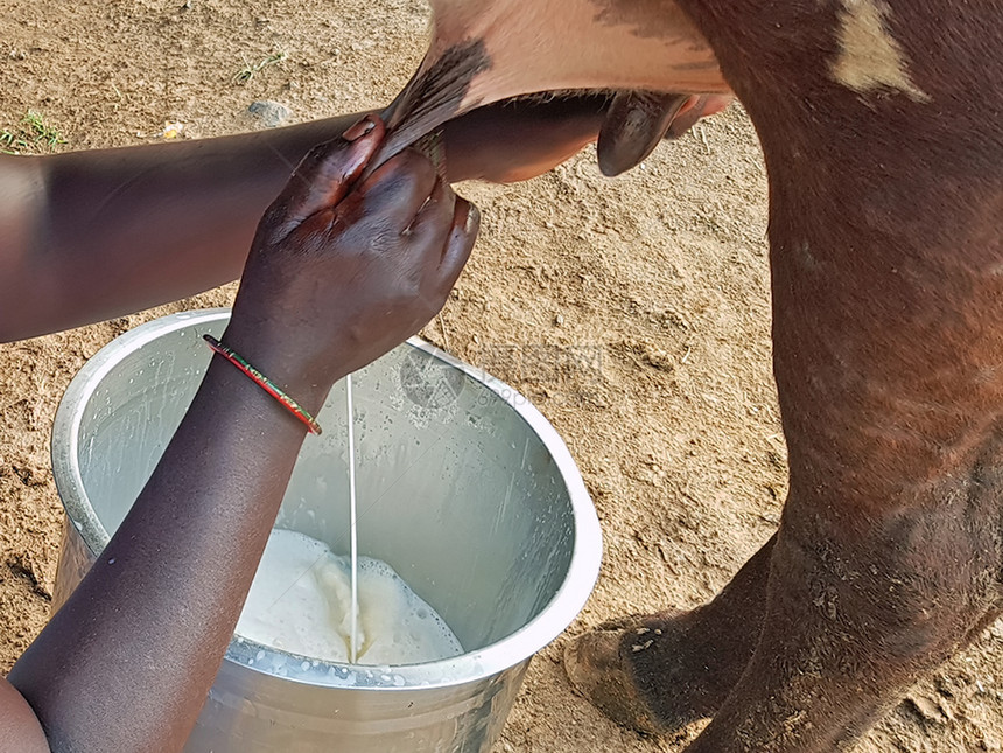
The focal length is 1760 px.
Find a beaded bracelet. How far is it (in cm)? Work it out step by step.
Position in the image: (264, 383)
Edges: (202, 335), (320, 430)
Apparent size = sqrt((320 - 202)^2 + (430 - 335)^2) = 151 px
Actual size: about 5.7 cm
Distance from the camera = focal length * actual size / apparent size = 1760 * 5.7 / 151 = 66.4 cm
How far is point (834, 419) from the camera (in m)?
0.712
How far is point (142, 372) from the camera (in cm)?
90.4
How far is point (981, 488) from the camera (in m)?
0.729
